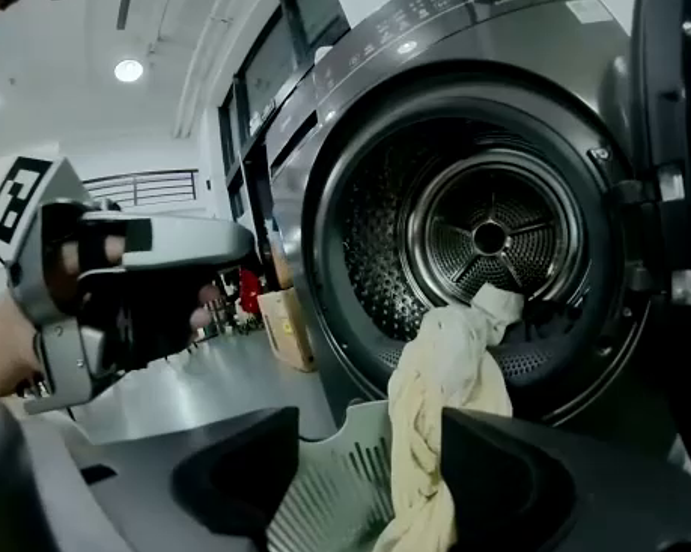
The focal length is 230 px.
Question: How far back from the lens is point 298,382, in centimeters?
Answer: 112 centimeters.

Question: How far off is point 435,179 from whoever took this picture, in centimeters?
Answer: 65 centimeters.

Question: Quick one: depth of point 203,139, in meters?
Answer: 4.08 meters.

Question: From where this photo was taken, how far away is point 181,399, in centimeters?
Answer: 120 centimeters.

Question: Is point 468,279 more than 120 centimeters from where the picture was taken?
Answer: No.

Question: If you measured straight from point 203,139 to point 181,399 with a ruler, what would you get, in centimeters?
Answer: 505 centimeters.

